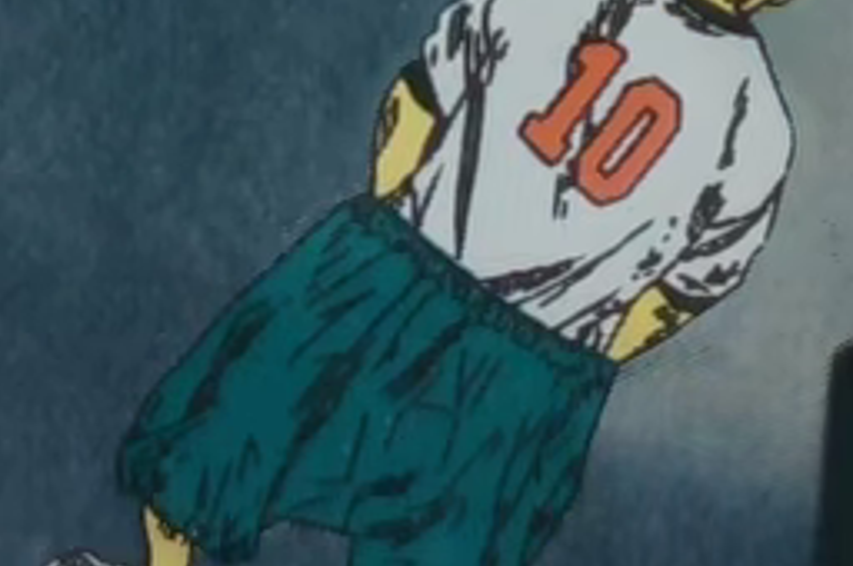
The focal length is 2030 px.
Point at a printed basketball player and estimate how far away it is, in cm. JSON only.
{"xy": [581, 148], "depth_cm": 31.9}
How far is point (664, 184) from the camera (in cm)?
32.0
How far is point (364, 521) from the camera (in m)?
0.308
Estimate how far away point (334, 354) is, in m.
0.309
